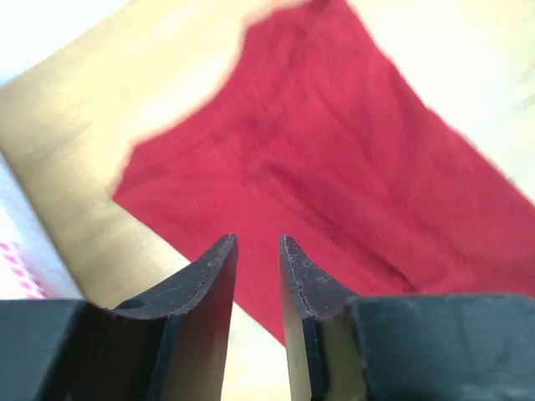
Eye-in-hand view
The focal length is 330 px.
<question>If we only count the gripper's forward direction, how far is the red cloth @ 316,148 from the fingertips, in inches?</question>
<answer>That'd be 4.9 in.</answer>
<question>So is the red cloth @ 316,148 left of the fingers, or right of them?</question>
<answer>Going by the photo, right.</answer>
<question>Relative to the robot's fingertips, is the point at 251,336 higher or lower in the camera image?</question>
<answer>In the camera image, the point at 251,336 appears lower than the robot's fingertips.</answer>
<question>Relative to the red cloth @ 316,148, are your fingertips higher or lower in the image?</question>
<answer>The fingertips are lower in the image.</answer>
